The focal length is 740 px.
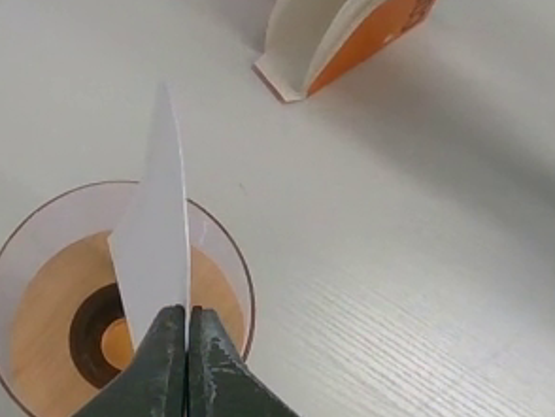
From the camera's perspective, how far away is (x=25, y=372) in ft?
1.171

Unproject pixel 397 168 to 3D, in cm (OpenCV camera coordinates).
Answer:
(9.0, -3.0, 58.1)

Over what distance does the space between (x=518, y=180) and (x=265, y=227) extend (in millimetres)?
201

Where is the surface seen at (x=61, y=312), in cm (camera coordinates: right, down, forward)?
(-11.2, 5.4, 37.1)

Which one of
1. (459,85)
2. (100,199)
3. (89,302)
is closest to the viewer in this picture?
(100,199)

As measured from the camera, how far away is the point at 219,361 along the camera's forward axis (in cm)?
11.1

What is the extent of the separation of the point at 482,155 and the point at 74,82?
1.067ft

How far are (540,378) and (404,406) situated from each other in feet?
0.330

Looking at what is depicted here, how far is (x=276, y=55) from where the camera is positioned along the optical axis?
1.982 ft

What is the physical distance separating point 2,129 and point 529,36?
1.432 feet

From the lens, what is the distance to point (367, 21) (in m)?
0.535

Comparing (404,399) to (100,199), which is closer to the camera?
(100,199)

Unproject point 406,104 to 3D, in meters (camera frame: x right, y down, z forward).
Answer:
(0.101, -0.082, 0.603)

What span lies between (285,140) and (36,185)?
194 millimetres

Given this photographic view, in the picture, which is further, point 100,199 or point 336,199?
point 336,199

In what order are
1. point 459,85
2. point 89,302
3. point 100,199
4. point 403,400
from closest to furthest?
1. point 100,199
2. point 89,302
3. point 403,400
4. point 459,85

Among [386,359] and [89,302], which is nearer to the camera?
[89,302]

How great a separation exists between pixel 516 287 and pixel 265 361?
0.634ft

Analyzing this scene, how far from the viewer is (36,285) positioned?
37.3 cm

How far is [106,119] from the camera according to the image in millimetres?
568

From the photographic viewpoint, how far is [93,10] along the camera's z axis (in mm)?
603

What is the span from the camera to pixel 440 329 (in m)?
0.538

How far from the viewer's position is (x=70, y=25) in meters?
0.595
